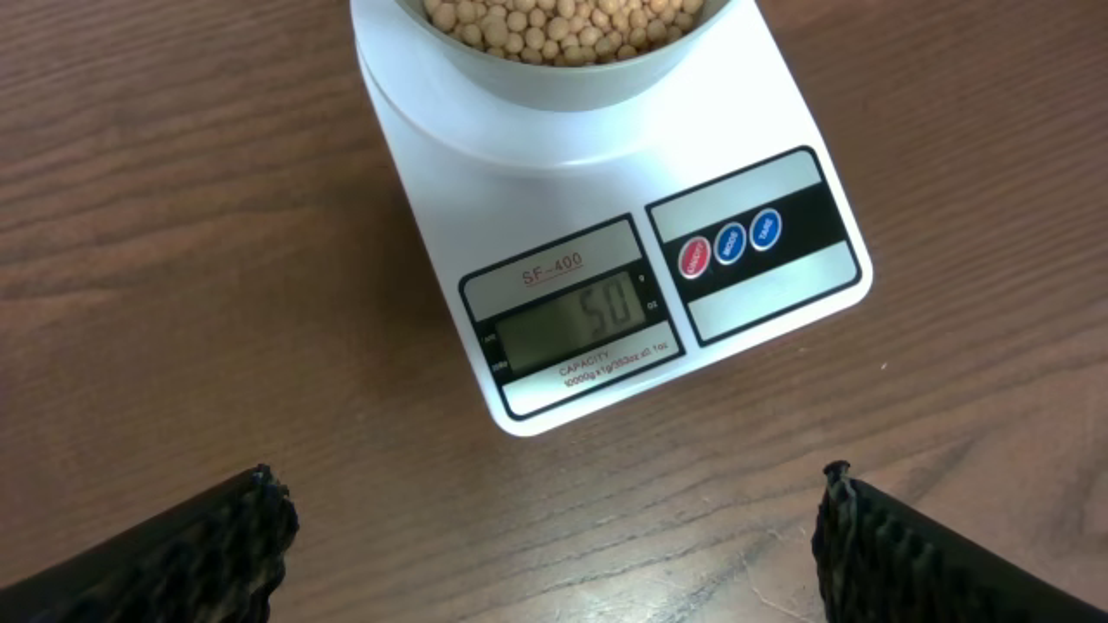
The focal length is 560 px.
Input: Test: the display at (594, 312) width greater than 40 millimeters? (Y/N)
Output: N
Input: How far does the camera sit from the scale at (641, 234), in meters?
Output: It's 0.206 meters away.
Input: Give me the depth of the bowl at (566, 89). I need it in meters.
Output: Approximately 0.171 meters.
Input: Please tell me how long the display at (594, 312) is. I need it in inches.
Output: Probably 2.0 inches.
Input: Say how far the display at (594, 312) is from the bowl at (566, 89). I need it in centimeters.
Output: About 7.6 centimeters.
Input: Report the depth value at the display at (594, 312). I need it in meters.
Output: Maybe 0.204 meters.
